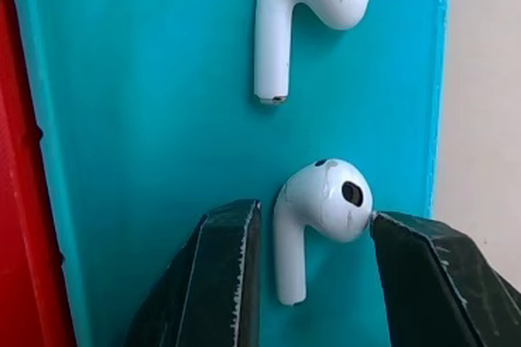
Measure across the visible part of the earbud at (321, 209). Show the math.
True span ≈ 2.3 cm
Opposite edges: (274, 264), (357, 170)
Span in the image = √((357 - 274)² + (264 - 170)²) = 125 px
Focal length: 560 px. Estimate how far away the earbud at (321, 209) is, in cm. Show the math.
Depth = focal length × true span / span in the image = 560 × 2.3 / 125 = 10.3 cm
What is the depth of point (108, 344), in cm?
9.2
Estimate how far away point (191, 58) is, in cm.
9.2
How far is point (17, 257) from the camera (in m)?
0.093
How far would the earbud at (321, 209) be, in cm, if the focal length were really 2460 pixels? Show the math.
Depth = focal length × true span / span in the image = 2460 × 2.3 / 125 = 45.3 cm
